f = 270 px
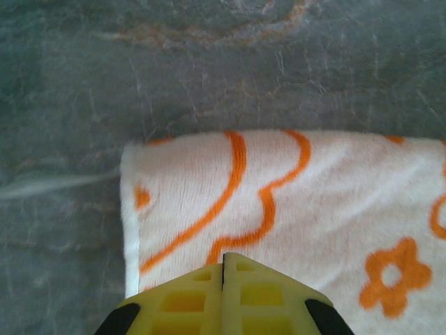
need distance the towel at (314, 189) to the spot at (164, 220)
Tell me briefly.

Roughly 7.8 centimeters in a straight line.

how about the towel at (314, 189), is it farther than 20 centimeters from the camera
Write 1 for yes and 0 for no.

0

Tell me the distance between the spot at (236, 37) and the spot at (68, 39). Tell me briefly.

~7.6 centimeters

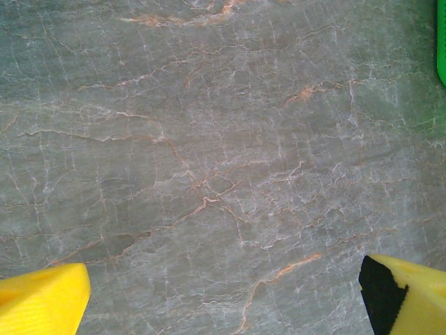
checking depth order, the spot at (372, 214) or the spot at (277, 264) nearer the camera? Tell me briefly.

It looks like the spot at (277, 264) is nearer.

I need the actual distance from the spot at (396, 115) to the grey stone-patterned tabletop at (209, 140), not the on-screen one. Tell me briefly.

The distance is about 23.9 centimeters.

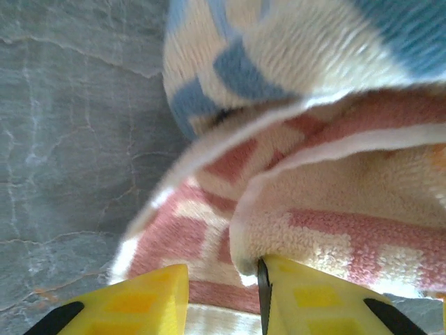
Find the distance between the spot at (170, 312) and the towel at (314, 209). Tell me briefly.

Close to 6.3 centimeters.

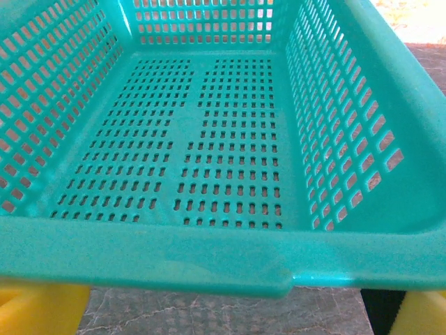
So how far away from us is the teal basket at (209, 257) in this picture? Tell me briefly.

It's about 6.2 centimeters away.

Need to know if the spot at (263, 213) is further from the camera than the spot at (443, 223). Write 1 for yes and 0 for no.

1

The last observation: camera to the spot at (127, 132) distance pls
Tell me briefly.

25.7 centimeters or so.

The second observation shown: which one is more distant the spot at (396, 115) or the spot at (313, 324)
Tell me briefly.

The spot at (396, 115) is further away.

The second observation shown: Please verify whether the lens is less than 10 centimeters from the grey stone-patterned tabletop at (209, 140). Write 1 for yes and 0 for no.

0

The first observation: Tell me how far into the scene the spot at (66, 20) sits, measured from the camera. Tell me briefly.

It's 11.8 centimeters away.

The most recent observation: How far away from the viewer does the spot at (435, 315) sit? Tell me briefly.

6.2 centimeters, roughly.

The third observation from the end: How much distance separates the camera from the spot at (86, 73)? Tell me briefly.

21.5 centimeters from the camera.

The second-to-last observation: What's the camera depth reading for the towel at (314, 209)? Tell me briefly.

Looks like 10.2 centimeters.

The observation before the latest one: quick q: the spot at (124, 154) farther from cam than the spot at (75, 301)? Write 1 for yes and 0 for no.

1

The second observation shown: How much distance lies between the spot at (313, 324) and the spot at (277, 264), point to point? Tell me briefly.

It comes to 7.7 centimeters.

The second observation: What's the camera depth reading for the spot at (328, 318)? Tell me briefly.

Close to 28.1 centimeters.

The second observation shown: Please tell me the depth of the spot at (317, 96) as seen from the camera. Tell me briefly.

28.8 centimeters from the camera.

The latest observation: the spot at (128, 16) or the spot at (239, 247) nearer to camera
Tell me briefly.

The nearer one is the spot at (239, 247).

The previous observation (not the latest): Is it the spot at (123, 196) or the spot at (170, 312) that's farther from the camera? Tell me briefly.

The spot at (123, 196), it's more distant.

